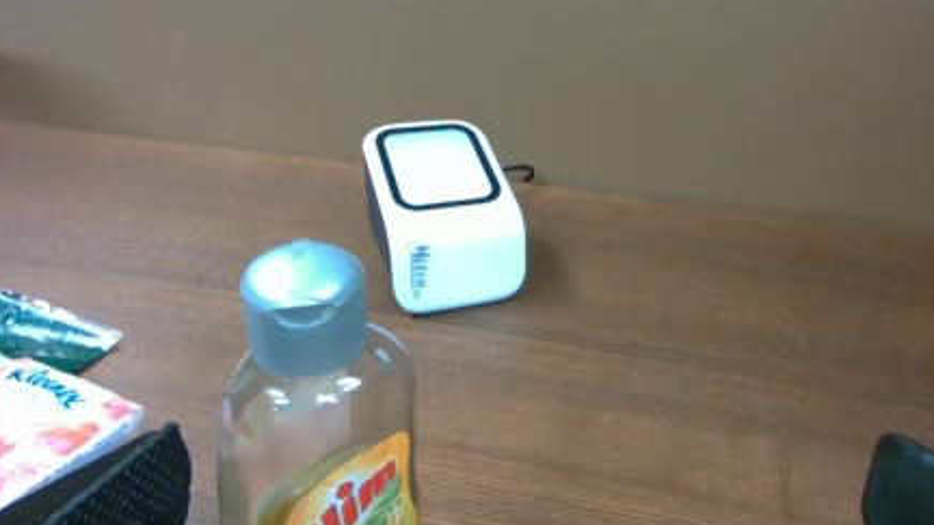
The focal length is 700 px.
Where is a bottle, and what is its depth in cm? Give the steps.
Position in the image: (314, 450)
Edge pixels: (220, 425), (410, 418)
Span in the image = sqrt((410 - 220)**2 + (425 - 418)**2) = 190 px
Actual span ~ 5.3 cm
Distance from the camera = focal length * actual span / span in the image = 700 * 5.3 / 190 = 19.5 cm
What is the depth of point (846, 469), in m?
0.347
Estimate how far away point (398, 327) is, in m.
0.439
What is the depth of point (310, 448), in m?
0.187
